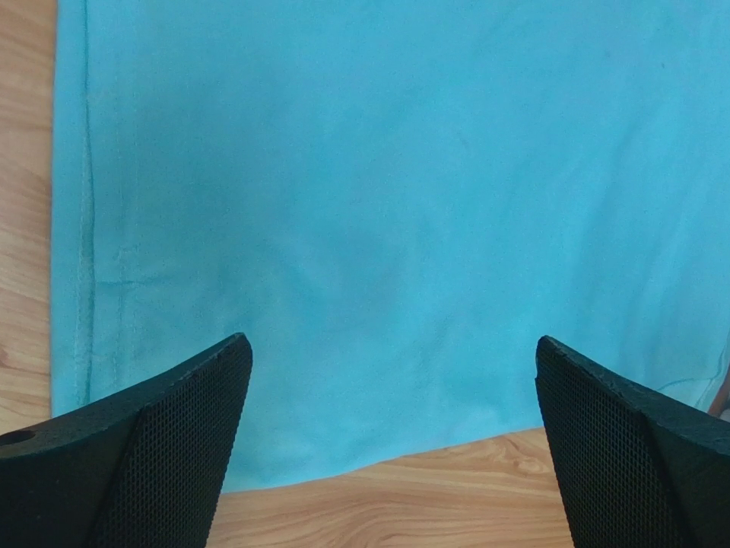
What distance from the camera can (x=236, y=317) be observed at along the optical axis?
0.766 feet

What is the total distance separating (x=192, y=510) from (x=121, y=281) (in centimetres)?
12.9

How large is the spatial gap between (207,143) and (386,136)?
88 mm

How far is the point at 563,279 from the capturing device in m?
0.337

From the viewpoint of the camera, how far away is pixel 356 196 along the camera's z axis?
25.1 cm

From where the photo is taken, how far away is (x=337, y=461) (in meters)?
0.275

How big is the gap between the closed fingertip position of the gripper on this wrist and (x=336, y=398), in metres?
0.130

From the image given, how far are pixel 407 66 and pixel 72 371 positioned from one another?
20.7 centimetres

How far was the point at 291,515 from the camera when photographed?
267 millimetres

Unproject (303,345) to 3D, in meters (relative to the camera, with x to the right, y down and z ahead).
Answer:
(-0.031, 0.036, 0.252)

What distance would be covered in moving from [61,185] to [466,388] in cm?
24.0

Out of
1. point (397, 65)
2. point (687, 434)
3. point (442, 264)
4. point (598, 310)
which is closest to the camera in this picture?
point (687, 434)

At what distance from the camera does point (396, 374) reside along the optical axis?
0.931ft

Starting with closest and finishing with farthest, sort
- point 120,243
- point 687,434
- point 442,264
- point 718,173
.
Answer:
point 687,434, point 120,243, point 442,264, point 718,173

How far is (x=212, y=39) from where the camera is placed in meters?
0.207

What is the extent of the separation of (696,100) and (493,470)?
327mm

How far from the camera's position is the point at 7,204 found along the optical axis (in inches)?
7.33

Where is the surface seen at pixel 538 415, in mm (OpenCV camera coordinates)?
(127, 103, 351)

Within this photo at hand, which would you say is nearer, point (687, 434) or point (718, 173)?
point (687, 434)

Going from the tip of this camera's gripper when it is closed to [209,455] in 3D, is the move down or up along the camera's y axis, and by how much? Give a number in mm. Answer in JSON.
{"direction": "down", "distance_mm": 22}

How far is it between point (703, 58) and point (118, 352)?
447 millimetres

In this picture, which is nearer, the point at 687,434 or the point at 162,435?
the point at 687,434

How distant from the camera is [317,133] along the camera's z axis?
0.236 metres

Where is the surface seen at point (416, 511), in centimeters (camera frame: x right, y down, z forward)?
(3.3, 15.1, 31.1)

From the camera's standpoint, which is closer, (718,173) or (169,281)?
(169,281)

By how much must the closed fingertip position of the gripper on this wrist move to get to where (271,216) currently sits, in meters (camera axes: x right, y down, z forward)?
(-0.051, -0.047, 0.084)

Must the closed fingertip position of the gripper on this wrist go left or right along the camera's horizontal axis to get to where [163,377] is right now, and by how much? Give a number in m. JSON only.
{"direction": "left", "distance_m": 0.050}
